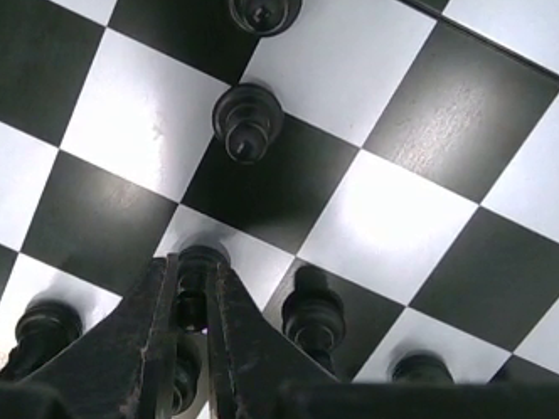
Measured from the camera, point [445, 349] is 18 centimetres away.
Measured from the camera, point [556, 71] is 15 centimetres away.
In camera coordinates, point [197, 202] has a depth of 16 centimetres.
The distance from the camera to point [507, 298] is 17 centimetres.
